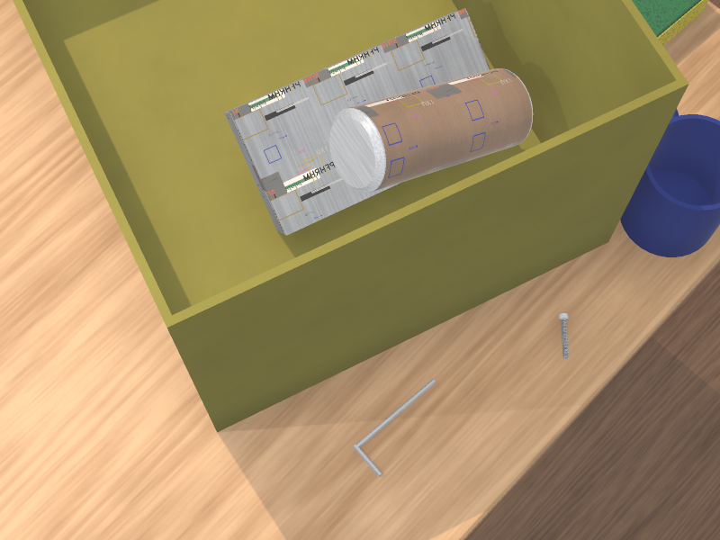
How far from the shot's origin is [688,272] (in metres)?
0.832

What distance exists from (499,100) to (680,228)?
0.147 metres

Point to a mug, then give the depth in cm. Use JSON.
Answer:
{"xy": [686, 181], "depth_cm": 85.2}

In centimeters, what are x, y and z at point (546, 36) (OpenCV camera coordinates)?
(12.0, -15.0, 77.0)

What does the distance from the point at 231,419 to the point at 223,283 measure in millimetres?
99

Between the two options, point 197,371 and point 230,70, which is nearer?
point 197,371

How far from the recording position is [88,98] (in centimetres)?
87.7

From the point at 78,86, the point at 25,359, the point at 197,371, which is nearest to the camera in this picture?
the point at 197,371

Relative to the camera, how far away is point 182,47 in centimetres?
89.3

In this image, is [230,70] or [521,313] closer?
[521,313]

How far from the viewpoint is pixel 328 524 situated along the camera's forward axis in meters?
0.770

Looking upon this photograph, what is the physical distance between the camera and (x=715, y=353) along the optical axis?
1.754 m

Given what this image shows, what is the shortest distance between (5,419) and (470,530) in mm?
313

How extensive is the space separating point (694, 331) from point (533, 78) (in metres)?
1.037

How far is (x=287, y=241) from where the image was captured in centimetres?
83.7

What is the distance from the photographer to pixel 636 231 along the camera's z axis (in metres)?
0.826

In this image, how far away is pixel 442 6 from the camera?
2.970ft

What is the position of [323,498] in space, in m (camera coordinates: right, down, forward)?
(-0.024, 0.147, 0.776)

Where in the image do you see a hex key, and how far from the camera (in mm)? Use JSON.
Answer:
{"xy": [385, 423], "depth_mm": 791}
